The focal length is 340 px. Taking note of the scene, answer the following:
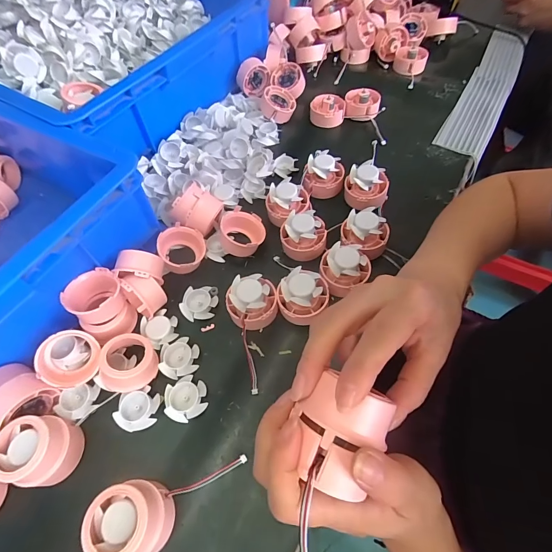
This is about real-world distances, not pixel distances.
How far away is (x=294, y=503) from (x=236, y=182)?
393 mm

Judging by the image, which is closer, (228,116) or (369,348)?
(369,348)

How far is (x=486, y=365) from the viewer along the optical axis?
42.8cm

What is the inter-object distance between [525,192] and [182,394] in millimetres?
387

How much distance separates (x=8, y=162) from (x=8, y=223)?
0.301 feet

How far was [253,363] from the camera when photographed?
1.121 ft

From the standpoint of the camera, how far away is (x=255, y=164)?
0.461m

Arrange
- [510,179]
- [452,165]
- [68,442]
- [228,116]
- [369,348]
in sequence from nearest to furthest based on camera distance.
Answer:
[369,348] < [68,442] < [510,179] < [452,165] < [228,116]

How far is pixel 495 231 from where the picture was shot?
1.011ft

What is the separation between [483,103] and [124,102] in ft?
1.681

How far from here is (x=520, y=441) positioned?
0.385 meters

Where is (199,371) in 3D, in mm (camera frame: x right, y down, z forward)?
(-77, 97, 345)

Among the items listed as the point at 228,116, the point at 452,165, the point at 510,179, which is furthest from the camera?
the point at 228,116

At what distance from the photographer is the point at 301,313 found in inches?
13.75

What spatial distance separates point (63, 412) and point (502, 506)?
17.89 inches

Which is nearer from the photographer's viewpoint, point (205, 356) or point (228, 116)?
point (205, 356)

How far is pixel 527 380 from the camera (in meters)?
0.403

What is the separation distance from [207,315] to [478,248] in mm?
270

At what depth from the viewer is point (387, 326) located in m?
0.178

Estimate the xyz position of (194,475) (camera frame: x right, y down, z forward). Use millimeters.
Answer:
(-71, 173, 293)

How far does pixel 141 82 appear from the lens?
0.421 metres

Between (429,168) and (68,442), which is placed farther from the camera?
(429,168)

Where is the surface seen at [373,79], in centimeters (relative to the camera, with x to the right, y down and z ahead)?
(16.8, -33.7, 58.2)
